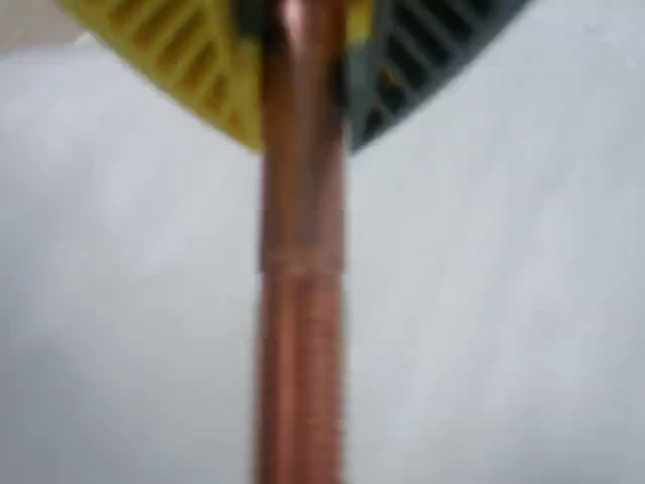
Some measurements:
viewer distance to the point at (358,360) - 24.6 cm
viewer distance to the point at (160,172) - 20.3 cm
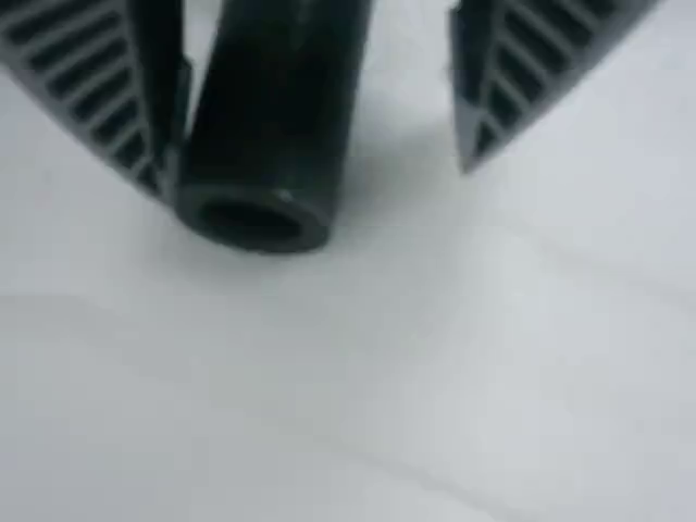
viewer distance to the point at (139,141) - 8.9 cm
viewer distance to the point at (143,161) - 8.9 cm
